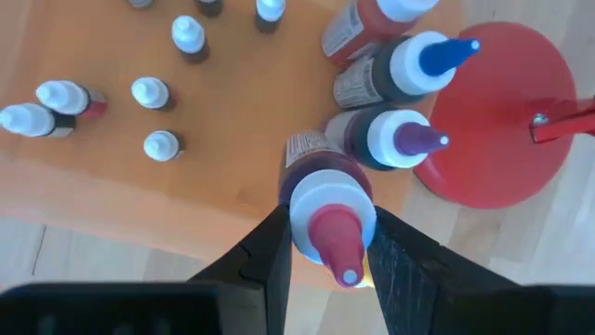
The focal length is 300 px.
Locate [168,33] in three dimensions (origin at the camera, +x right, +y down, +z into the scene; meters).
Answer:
(-0.085, -0.089, 0.200)

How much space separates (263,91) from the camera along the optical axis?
21.7cm

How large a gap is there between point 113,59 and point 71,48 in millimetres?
25

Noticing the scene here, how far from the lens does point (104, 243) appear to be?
20.6 cm

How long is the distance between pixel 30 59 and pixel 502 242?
0.391m

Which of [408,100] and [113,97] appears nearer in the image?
[408,100]

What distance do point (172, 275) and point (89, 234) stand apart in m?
0.062

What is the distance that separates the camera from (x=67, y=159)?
0.195 meters

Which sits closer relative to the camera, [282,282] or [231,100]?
[282,282]

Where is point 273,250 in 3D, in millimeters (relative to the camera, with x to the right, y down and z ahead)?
(-5, 19, 69)

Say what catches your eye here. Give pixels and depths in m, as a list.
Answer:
- cylindrical magenta-capped bottle (327, 209): 0.090 m

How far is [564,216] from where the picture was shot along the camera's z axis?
287mm

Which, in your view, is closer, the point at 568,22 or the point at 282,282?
the point at 282,282

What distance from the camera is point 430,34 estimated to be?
13.6 centimetres

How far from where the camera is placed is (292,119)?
0.223 meters

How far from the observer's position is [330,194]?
92 millimetres

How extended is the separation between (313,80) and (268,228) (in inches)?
6.50

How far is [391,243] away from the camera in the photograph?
0.247 feet
